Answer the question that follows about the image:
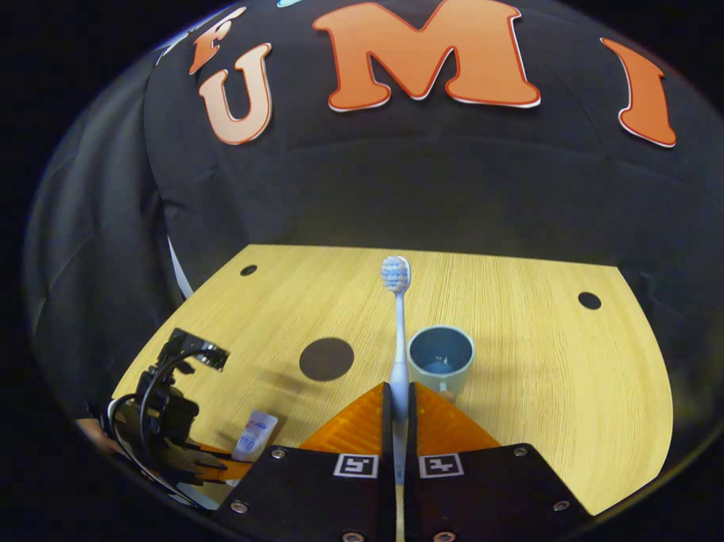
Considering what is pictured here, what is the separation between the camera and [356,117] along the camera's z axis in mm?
383

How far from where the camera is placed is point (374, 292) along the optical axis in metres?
0.48

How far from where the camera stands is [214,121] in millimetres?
476

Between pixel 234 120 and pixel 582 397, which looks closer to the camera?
pixel 582 397

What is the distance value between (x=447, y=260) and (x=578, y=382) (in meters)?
0.37

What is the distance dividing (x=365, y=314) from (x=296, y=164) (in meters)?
0.40

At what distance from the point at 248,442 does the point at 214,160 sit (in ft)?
2.48

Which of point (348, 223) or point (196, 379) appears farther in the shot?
point (348, 223)

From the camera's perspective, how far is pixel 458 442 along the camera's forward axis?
0.07 m

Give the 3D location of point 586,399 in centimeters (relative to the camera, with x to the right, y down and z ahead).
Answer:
(28.4, 19.2, 19.0)

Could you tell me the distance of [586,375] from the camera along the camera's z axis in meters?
0.22

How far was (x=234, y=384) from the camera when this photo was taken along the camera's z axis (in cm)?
34.4

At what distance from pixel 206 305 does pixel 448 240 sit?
0.61 meters

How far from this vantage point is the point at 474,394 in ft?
0.87

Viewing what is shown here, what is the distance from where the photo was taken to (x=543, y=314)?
0.33 metres

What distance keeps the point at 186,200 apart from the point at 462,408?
98.7 centimetres

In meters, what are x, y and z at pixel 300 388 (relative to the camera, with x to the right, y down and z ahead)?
(-0.095, 0.192, 0.328)

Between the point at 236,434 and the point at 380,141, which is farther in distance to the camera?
the point at 380,141

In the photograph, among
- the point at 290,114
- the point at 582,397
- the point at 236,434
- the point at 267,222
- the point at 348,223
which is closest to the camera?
the point at 582,397

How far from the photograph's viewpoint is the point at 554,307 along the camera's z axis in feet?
1.10

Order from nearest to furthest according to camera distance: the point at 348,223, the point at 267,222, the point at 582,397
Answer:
the point at 582,397 → the point at 348,223 → the point at 267,222

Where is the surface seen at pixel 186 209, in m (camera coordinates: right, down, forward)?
(-0.594, -0.235, 0.677)

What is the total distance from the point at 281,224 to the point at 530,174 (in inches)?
24.14
